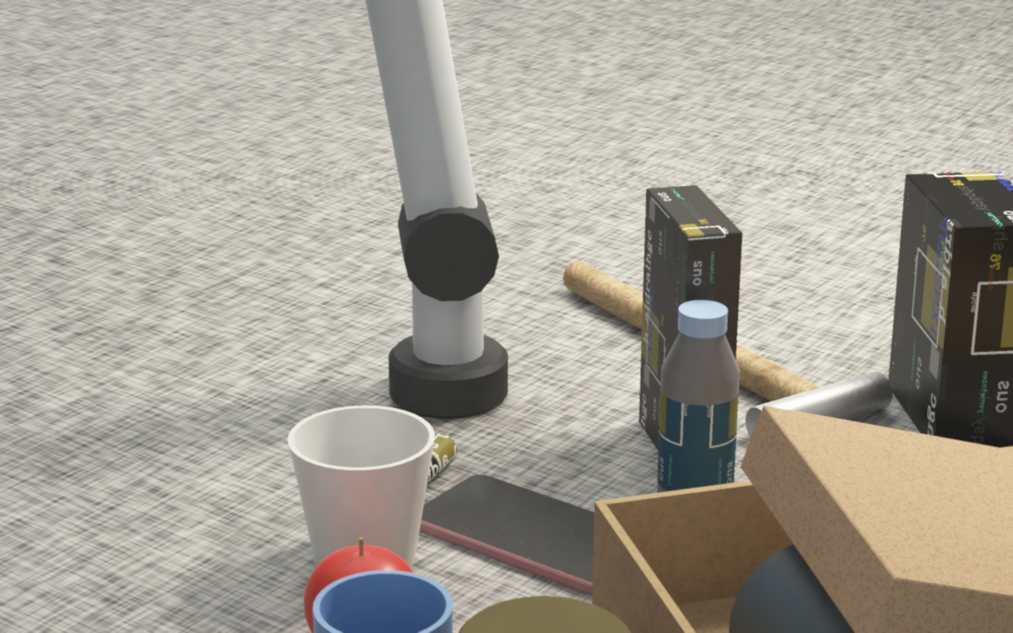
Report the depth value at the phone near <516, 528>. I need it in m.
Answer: 1.23 m
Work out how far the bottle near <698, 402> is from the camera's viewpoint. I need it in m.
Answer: 1.23 m
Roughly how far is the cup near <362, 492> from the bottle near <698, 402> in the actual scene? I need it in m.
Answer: 0.22 m
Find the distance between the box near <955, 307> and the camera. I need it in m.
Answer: 1.31 m
